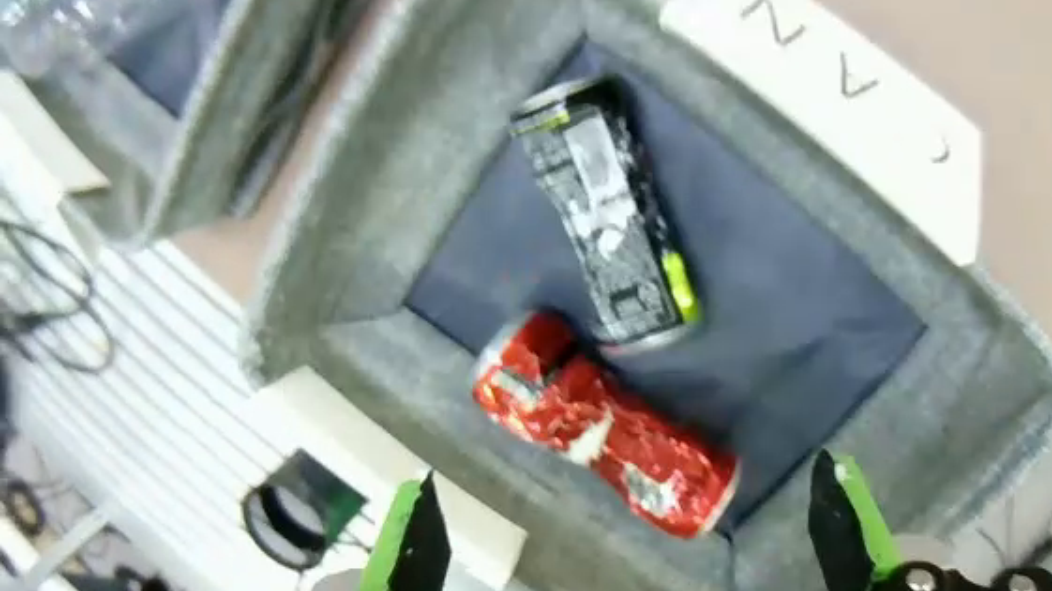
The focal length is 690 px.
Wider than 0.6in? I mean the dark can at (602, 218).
Yes
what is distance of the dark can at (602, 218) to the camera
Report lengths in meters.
Roughly 0.277m from the viewpoint.
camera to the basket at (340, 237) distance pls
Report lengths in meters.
Somewhere near 0.297m.
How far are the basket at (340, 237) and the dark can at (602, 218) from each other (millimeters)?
I get 122mm.
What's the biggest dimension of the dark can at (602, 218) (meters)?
0.114m or so.
